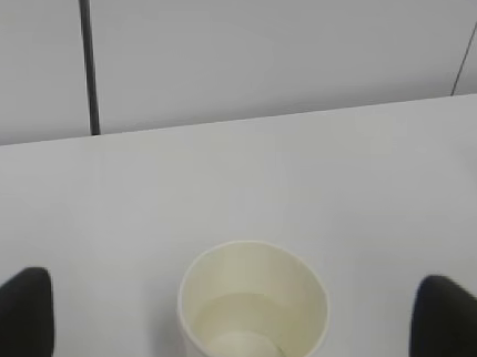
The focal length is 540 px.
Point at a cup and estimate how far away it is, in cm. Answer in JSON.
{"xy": [252, 305], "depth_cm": 30.1}
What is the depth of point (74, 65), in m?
0.44
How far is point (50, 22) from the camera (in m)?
0.41
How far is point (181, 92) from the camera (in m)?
0.48
